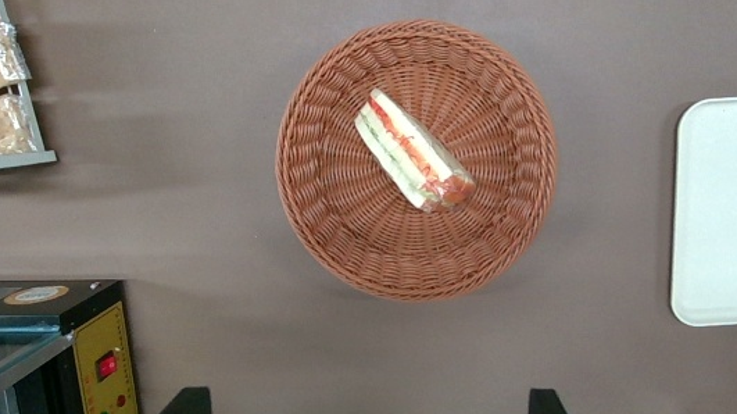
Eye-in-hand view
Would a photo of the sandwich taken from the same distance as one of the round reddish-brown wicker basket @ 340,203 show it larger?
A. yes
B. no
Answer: B.
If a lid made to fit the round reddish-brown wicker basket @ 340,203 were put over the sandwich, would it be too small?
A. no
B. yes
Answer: A.
